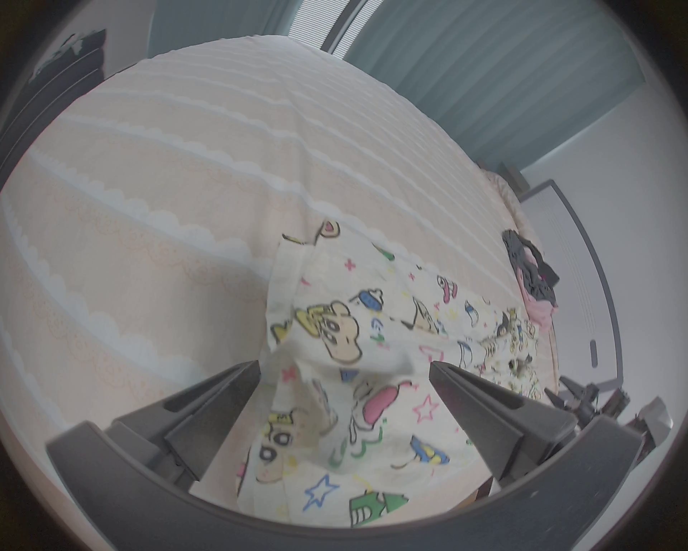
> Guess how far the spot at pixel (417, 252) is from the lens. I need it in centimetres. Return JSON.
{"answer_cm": 20.7}
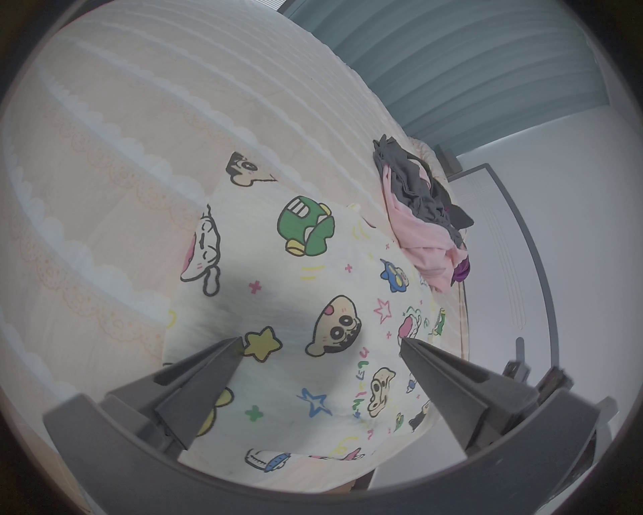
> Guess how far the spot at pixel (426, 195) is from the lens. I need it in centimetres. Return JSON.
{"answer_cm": 30.0}
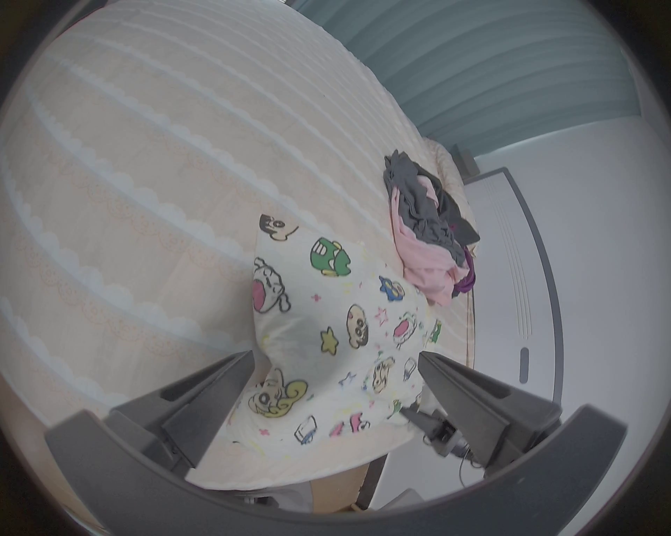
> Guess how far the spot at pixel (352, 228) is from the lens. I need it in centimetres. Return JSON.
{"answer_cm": 26.0}
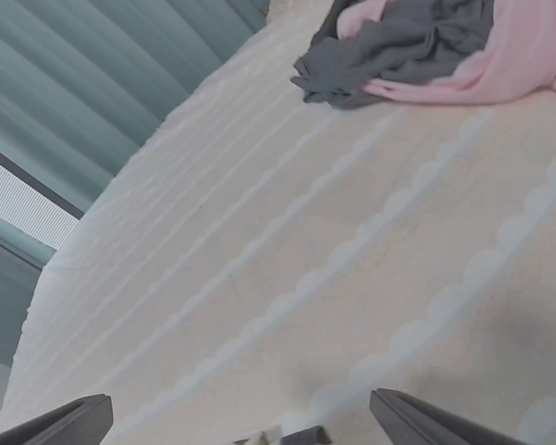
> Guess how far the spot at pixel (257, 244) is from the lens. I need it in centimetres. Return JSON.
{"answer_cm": 26.4}
